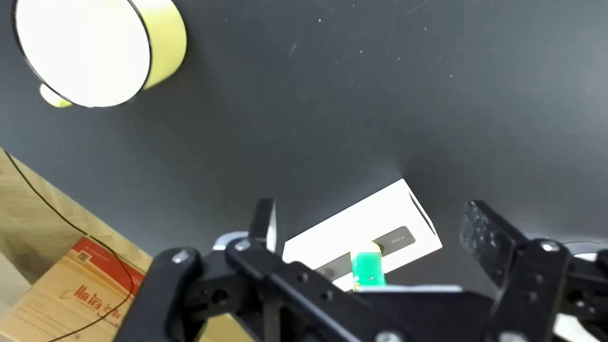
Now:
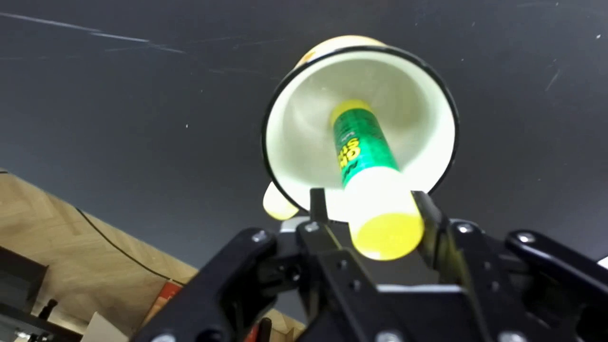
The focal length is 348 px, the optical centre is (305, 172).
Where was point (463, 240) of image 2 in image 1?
on the gripper
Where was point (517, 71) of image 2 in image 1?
[266, 40]
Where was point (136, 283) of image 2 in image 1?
[53, 233]
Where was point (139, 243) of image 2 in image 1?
[61, 194]
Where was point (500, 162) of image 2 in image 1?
[263, 112]
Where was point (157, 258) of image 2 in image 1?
[78, 211]
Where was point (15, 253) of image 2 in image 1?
out of view
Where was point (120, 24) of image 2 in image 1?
out of view
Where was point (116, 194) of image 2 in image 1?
out of view
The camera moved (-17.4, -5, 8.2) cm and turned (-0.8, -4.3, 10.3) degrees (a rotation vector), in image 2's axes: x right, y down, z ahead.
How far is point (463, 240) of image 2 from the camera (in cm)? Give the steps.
Match in image 1: it moves with the camera, so can't triangulate
Depth ≈ 11.8 cm
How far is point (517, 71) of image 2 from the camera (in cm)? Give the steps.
Match in image 1: (266, 40)
Lens distortion: small
Corrected for the turn = (266, 40) rotated by (0.8, 4.3, -10.3) degrees = (269, 42)
Disparity in x = 269 − 517 = -248 px
Pixels from centre = 269 − 305 = -36 px
Depth = (focal length × move right − pixels from centre × move ahead) ÷ disparity = (348 × (-17.4) − (-36) × 8.2) ÷ (-248) = (-6055.2 − (-295.2)) ÷ (-248) = -5760 ÷ (-248) = 23.2 cm
